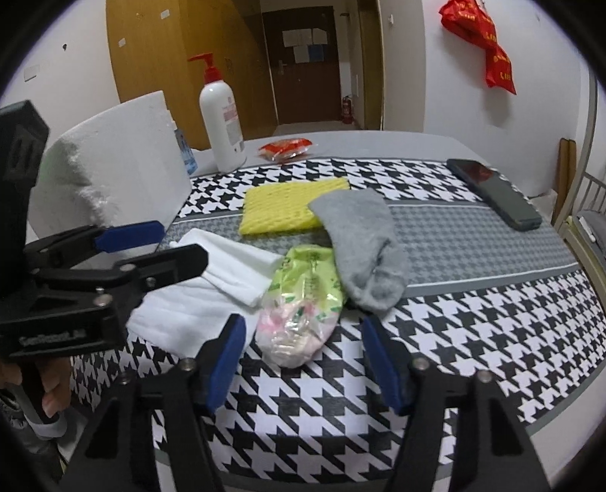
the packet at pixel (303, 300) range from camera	0.128 m
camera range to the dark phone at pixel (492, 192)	0.221 m
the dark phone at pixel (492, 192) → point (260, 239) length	0.291 m
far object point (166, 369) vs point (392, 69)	Point (392, 69)
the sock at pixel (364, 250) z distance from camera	0.144 m
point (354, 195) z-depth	0.195 m
